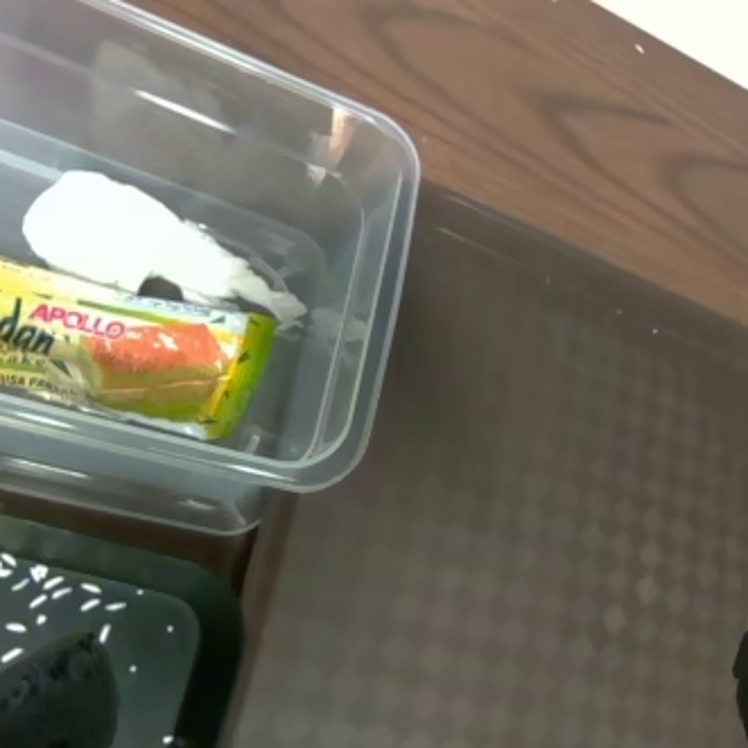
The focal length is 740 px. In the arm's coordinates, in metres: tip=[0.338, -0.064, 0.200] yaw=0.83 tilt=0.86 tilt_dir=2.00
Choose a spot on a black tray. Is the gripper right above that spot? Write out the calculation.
Black tray: at (181, 656)
Spot straight below the gripper: (195, 652)
Offset right in the picture ≈ -0.005 m
Offset up in the picture ≈ -0.002 m
Picture right, in the arm's axes = (cos(yaw), sin(yaw)) = (cos(0.83), sin(0.83)) = (0.675, 0.738)
Picture up, in the arm's axes = (-sin(yaw), cos(yaw)) = (-0.738, 0.675)
Move = offset right × picture right + offset up × picture up = -0.005 × (0.675, 0.738) + (-0.002) × (-0.738, 0.675) = (-0.002, -0.005) m
New position = tip + move = (0.338, -0.064) + (-0.002, -0.005) = (0.336, -0.069) m
Length of the move = √((-0.002)² + (-0.005)²) = 0.005 m
Lined up (within 0.02 m)? 0.005 < 0.02, so yes
